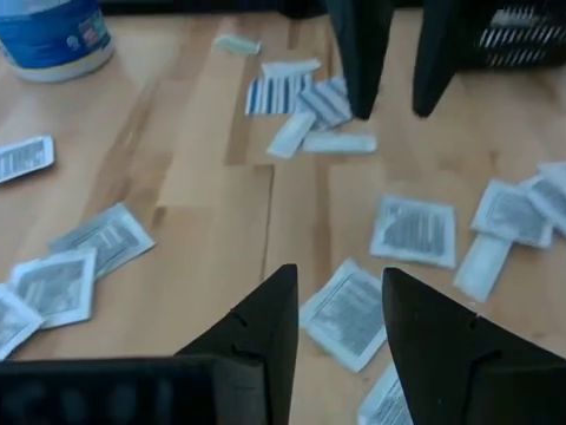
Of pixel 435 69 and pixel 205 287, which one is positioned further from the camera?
pixel 205 287

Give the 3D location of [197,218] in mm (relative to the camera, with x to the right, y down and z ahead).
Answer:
(-61, 5, 281)

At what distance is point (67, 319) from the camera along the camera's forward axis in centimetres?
23.6

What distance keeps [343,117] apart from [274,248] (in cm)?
14.8

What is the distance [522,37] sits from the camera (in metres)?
0.338

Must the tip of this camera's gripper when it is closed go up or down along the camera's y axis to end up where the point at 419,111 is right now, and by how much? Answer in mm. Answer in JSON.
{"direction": "up", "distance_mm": 62}

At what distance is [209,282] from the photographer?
246 mm

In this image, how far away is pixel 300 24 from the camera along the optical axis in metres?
0.457

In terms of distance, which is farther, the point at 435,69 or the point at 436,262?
the point at 436,262

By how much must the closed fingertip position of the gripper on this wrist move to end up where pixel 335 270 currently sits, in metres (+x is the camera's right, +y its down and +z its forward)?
(0.016, 0.018, 0.135)

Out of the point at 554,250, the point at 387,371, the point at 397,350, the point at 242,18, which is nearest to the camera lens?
the point at 397,350

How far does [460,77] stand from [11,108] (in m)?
0.441

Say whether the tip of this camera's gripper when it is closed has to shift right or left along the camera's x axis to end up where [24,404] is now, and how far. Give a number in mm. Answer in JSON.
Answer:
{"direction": "left", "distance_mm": 42}

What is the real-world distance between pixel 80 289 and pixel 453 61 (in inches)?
9.65

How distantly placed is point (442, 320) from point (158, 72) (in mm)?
411

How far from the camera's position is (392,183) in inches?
11.29

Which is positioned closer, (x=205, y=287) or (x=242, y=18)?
(x=205, y=287)

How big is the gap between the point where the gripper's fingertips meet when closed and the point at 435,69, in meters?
0.098

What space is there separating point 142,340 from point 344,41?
7.68 inches

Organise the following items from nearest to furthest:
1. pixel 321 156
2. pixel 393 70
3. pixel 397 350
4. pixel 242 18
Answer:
pixel 397 350 < pixel 321 156 < pixel 393 70 < pixel 242 18

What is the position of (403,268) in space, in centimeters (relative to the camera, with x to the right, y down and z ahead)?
(7.8, 3.6, 24.0)

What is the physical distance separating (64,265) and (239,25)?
13.60 inches

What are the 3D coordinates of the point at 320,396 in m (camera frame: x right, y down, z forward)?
(0.020, 0.096, 0.198)

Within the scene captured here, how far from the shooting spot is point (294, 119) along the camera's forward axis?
34.2 centimetres

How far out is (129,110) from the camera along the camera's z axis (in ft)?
1.216

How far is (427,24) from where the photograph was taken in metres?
0.149

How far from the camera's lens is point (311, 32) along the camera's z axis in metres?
0.443
